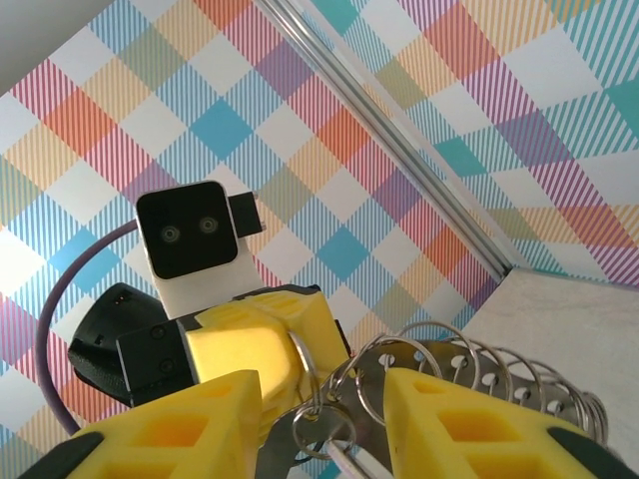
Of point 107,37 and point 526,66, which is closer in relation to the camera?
point 526,66

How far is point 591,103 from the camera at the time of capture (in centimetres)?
45.0

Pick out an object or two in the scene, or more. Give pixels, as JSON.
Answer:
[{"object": "keyring", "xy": [307, 409]}]

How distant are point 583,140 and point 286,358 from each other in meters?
0.547

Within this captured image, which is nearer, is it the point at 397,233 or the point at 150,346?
the point at 150,346

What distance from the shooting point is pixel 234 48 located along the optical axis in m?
0.748

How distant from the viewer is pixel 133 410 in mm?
71

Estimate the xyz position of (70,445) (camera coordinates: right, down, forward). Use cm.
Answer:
(-3.8, 3.2, 6.0)

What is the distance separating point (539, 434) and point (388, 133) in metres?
0.803

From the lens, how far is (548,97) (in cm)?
48.6

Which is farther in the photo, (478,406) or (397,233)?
(397,233)

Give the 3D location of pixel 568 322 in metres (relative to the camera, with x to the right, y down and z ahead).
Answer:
(0.430, 0.139, 0.659)

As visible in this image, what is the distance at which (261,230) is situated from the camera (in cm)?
20.3

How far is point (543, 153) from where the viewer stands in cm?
56.4

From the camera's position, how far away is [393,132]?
813mm

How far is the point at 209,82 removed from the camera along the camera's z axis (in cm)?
74.1

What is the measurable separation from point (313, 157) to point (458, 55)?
1.115 ft

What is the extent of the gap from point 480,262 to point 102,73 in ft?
2.867
